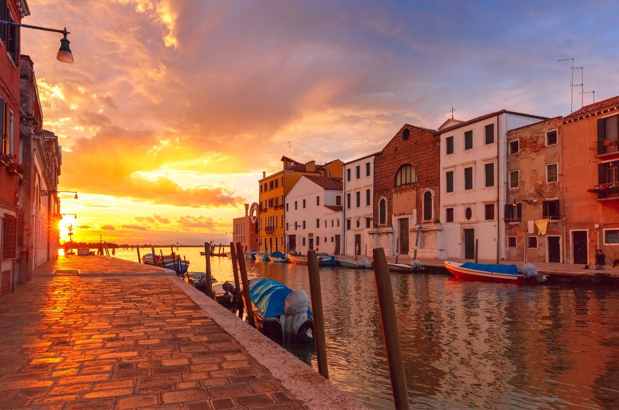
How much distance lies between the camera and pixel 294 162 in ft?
200

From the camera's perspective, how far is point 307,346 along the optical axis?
9.76 metres

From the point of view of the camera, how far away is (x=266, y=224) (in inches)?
2458

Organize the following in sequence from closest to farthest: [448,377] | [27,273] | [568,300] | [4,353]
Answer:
[4,353]
[448,377]
[27,273]
[568,300]

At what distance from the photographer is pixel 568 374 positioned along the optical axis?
24.6ft

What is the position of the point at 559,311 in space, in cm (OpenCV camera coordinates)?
(748, 317, 1364)

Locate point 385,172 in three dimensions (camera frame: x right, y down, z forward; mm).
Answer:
(6630, -2829, 40000)

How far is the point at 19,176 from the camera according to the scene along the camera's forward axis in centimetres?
1108

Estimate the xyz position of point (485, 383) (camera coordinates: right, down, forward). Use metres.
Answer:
(2.75, 2.79, 7.13)

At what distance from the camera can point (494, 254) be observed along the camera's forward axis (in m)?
29.0

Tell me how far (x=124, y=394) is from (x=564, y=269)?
73.8 feet

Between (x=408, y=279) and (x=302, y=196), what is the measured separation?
95.6 ft

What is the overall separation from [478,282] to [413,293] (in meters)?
5.44

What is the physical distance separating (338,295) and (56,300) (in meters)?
10.7

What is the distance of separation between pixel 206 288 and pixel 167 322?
39.8 ft

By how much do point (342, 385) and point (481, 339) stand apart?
4401 mm

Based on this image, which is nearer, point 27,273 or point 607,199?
point 27,273

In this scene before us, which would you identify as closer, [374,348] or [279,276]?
[374,348]

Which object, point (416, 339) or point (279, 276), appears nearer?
point (416, 339)

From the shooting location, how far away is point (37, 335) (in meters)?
5.90

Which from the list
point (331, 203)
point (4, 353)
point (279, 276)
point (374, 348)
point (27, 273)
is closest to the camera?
point (4, 353)

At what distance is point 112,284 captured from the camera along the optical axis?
41.9 ft

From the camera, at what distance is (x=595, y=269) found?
2111 centimetres
